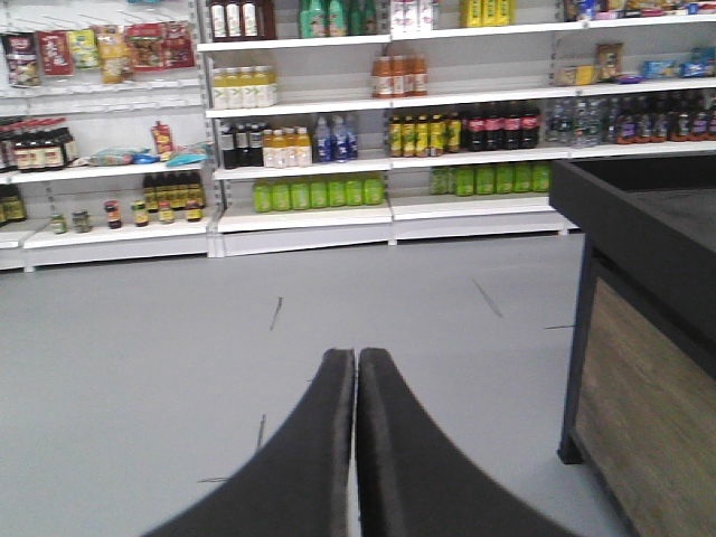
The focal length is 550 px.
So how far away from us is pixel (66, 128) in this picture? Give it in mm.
Estimated at 2807 mm.
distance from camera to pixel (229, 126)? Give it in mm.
2766 mm, roughly.
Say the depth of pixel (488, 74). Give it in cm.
It's 291.0 cm away.
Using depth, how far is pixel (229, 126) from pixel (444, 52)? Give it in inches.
Straight line: 45.5 in.
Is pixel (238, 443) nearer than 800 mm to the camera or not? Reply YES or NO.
NO
